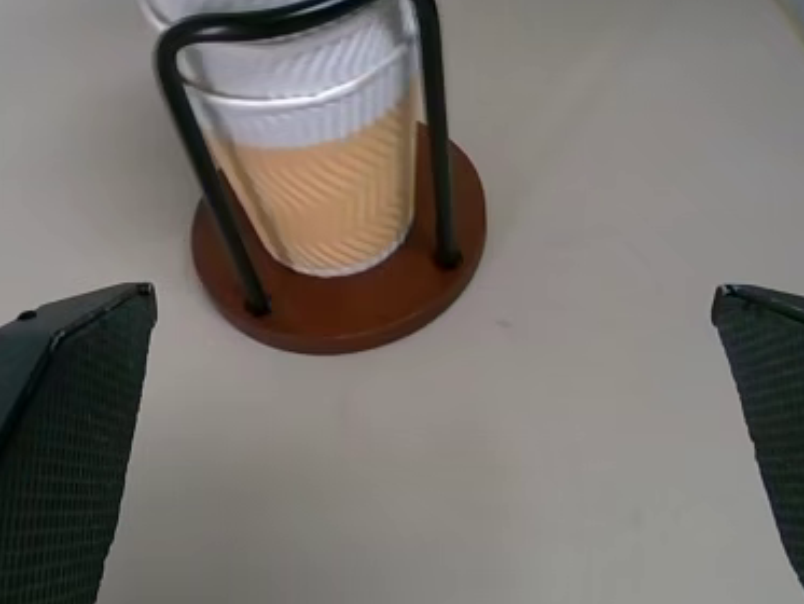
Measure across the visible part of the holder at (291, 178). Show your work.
Real span ≈ 7.1 cm
Opposite edges: (203, 200), (448, 141)
Span in pixels = sqrt((448 - 203)^2 + (200 - 141)^2) = 252 px
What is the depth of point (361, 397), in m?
0.266
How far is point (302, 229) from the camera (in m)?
0.248
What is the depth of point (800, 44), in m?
0.327
